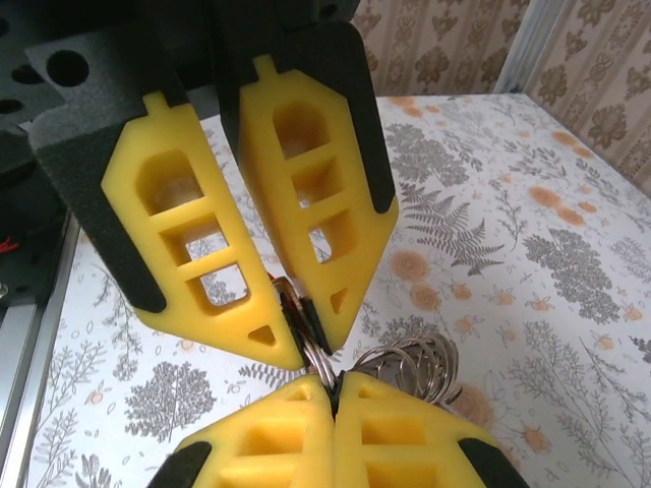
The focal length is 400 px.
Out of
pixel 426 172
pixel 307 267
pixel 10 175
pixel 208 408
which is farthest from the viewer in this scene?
pixel 426 172

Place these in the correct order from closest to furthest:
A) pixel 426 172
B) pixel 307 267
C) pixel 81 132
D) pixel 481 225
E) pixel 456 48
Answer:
pixel 81 132, pixel 307 267, pixel 481 225, pixel 426 172, pixel 456 48

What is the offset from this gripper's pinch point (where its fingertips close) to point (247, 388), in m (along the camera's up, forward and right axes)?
(-0.076, 0.212, -0.063)

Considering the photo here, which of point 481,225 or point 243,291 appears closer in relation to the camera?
point 243,291

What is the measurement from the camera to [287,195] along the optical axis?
0.274ft

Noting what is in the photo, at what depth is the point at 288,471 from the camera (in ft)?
0.189

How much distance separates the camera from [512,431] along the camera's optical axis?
0.301 metres

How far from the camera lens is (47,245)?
36.9cm

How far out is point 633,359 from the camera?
356 millimetres

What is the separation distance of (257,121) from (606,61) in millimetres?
744

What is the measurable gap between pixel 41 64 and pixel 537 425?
36.4 cm

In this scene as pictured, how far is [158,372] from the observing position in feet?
1.006

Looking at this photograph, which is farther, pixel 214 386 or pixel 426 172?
pixel 426 172

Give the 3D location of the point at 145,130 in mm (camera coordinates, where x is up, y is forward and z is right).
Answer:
(20, 70, -32)

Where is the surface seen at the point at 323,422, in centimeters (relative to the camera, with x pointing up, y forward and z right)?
(-3.1, 6.8, -0.1)

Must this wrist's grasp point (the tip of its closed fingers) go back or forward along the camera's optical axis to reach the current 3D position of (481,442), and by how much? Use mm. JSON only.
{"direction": "back", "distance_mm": 32}

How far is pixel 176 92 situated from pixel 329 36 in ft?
0.104

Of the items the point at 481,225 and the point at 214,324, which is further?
the point at 481,225

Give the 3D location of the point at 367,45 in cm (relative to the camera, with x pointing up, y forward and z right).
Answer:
(33.8, 67.3, 6.7)

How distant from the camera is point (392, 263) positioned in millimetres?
408

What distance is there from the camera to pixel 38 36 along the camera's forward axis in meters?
0.066

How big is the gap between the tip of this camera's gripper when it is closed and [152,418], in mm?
246

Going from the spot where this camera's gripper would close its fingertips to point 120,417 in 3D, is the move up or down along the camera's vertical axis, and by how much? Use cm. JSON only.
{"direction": "down", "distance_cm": 8.9}

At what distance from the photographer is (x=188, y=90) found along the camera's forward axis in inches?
4.13

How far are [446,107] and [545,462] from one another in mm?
536

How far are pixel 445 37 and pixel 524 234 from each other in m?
0.428

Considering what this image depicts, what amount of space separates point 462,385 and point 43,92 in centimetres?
33.1
